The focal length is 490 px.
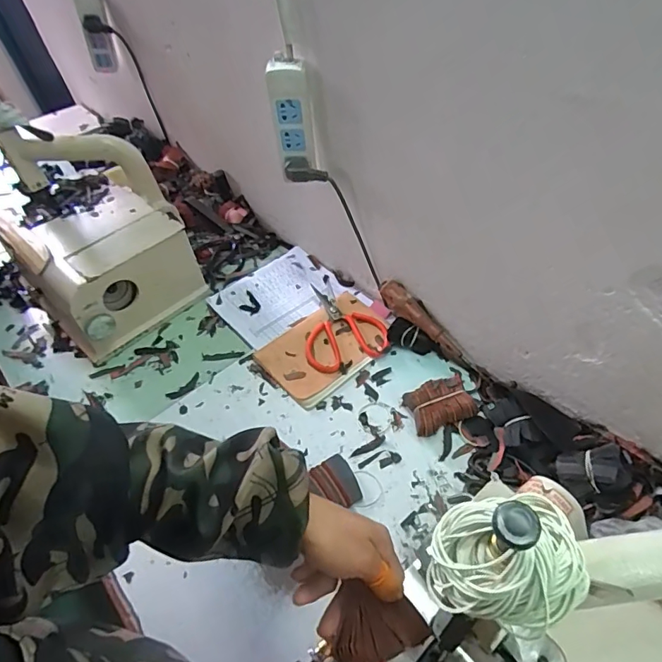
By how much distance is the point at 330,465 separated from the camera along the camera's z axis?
664 millimetres

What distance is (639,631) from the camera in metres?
0.391

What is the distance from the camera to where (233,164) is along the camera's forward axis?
1.294 meters

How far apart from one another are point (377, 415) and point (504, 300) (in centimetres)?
24.3

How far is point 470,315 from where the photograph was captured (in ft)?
2.222

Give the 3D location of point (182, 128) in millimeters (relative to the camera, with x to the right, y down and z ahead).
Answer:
(-348, -479, 1164)

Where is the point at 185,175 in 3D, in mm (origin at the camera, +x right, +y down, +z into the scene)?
(-327, -352, 1117)

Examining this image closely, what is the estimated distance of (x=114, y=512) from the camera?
1.180 feet

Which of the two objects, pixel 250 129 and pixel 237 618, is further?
pixel 250 129

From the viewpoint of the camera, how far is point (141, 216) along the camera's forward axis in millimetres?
872

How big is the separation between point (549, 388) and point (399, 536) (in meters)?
0.273

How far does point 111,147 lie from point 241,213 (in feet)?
0.891

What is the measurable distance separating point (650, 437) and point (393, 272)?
40.5cm

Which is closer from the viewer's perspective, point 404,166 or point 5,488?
point 5,488

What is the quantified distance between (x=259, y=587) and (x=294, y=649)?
0.258 ft

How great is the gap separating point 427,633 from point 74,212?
863 mm

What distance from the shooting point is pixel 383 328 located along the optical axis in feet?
2.620

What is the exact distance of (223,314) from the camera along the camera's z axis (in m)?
0.880

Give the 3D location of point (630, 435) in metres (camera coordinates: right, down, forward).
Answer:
(0.356, 0.123, 0.570)

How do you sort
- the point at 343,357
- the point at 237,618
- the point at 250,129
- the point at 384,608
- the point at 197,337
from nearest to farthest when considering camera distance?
1. the point at 384,608
2. the point at 237,618
3. the point at 343,357
4. the point at 197,337
5. the point at 250,129

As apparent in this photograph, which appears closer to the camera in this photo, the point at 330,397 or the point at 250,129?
the point at 330,397

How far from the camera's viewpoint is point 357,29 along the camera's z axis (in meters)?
0.562

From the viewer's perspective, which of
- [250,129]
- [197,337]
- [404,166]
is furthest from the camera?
[250,129]
